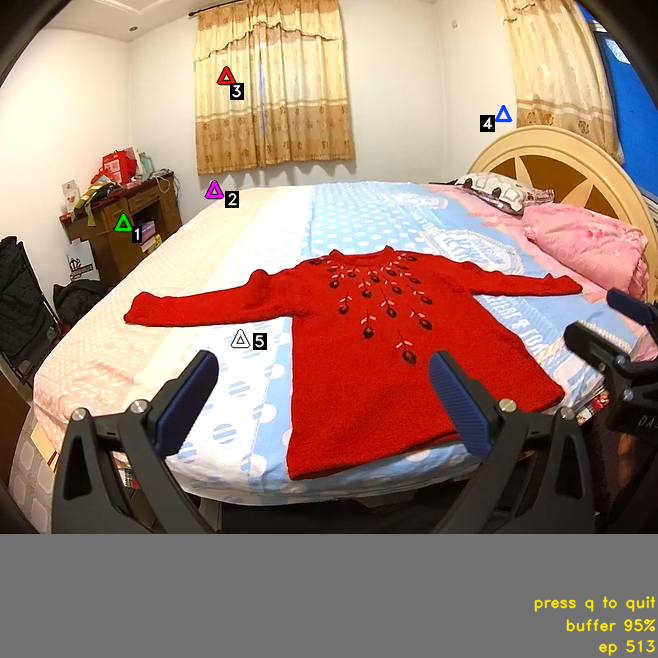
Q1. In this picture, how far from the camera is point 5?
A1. The distance from the camera to point 5 is 0.40 m.

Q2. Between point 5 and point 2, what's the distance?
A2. A straight line from point 5 to point 2 would be 2.32 m long.

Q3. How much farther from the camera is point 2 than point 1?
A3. Taking point 1 as the reference, point 2 is farther away by 0.85 m.

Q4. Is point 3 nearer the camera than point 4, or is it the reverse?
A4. Of point 3 and point 4, the one in front from the camera's view is point 4.

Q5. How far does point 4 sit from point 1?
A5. The distance from point 1 to point 4 is 2.83 m.

